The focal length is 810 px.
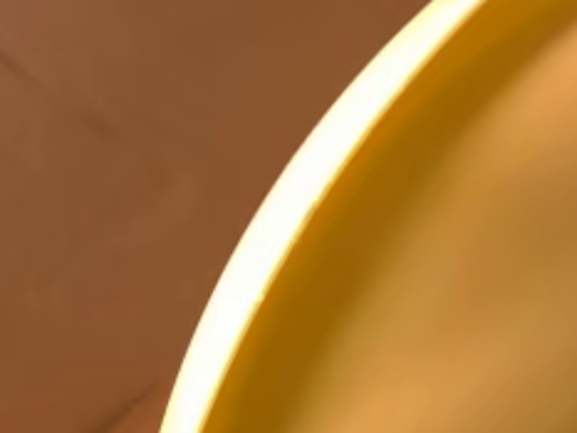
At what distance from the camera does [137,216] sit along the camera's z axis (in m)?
0.57

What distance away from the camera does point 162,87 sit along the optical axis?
0.53 metres

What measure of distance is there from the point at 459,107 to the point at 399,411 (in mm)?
38

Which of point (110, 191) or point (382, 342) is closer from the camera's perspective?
point (382, 342)

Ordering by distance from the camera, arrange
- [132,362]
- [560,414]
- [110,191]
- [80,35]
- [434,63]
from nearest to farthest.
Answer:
[434,63]
[560,414]
[80,35]
[110,191]
[132,362]

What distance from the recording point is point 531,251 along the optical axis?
0.346 feet

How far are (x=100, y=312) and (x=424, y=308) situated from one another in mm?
540

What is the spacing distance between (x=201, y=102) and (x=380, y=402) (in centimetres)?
45.7

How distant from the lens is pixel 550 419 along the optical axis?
4.49 inches

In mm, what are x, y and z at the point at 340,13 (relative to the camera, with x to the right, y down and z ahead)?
(30, -128, 542)

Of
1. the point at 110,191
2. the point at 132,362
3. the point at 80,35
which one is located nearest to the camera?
the point at 80,35

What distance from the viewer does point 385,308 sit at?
100 mm

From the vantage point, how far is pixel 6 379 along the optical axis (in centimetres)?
61.9

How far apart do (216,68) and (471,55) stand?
17.80 inches

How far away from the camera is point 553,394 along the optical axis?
0.11 m

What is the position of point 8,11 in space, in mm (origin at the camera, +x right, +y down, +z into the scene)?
(-167, -123, 471)

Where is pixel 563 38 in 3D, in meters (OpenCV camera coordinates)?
(0.030, -0.019, 0.098)

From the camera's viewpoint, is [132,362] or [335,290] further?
[132,362]

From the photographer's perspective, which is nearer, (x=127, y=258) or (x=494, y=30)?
(x=494, y=30)

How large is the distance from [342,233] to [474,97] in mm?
21

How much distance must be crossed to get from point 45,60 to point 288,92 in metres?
0.16

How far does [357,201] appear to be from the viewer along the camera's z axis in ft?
0.31

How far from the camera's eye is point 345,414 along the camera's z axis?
0.10 m
